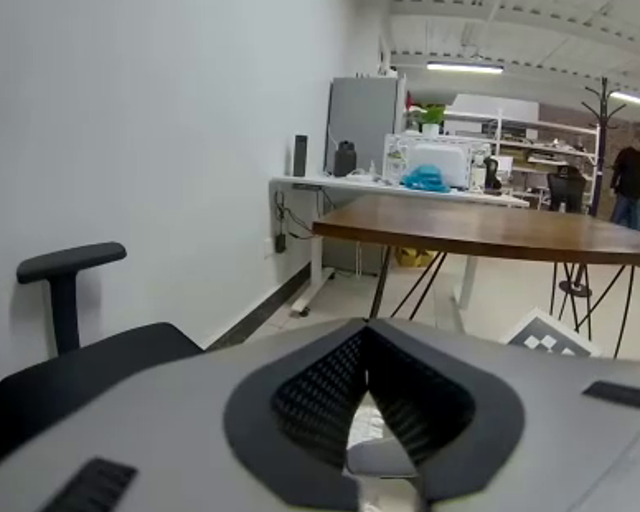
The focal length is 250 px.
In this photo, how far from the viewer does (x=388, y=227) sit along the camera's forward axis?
1.595ft

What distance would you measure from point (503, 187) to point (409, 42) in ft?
8.54

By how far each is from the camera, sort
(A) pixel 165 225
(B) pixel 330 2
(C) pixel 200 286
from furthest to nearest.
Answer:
1. (B) pixel 330 2
2. (C) pixel 200 286
3. (A) pixel 165 225

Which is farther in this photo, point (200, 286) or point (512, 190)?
point (512, 190)

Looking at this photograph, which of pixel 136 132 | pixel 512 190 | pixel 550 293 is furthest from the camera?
pixel 512 190

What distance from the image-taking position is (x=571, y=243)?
0.37 m

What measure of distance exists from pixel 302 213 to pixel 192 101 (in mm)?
910

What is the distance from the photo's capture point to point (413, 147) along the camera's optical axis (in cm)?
106.7

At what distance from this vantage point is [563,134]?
8.843ft

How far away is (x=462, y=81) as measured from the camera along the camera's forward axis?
3.06m

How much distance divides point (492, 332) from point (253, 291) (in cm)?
136.2

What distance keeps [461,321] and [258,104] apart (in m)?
1.64

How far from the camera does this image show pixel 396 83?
1.34 meters

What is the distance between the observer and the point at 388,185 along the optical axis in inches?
41.07

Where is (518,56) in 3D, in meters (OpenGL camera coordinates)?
(2.979, 2.893, -2.226)

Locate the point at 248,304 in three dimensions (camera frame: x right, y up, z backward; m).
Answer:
(-0.345, -0.239, -1.229)

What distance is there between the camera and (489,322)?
4.523 feet

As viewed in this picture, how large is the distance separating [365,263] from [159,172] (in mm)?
1518

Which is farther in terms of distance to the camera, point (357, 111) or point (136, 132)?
point (357, 111)

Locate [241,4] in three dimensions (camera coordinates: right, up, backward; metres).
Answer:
(-0.350, 0.923, -0.642)

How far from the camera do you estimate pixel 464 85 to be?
3068mm

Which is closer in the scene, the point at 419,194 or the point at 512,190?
the point at 419,194

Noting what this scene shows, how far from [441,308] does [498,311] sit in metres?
0.41
